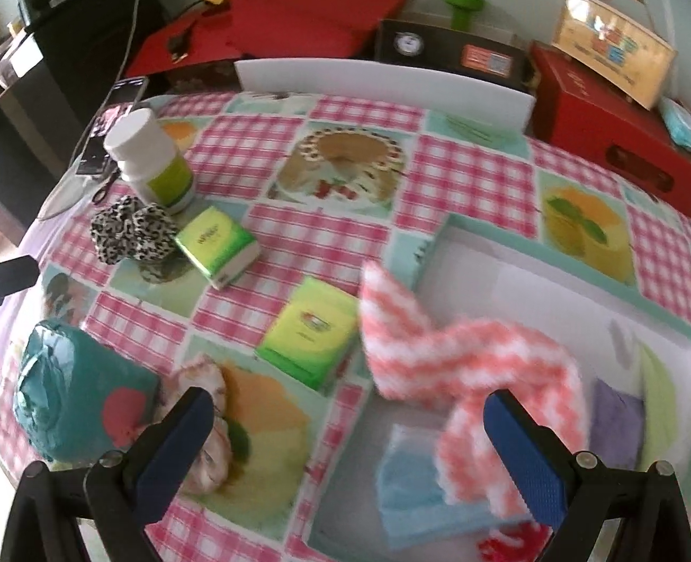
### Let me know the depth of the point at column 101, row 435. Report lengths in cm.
13.9 centimetres

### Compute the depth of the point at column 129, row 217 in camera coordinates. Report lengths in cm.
23.8 centimetres

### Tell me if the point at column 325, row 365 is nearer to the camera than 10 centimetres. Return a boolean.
false

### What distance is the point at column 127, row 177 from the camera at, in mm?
228 millimetres

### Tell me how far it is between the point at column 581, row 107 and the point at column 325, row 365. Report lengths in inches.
17.4 inches

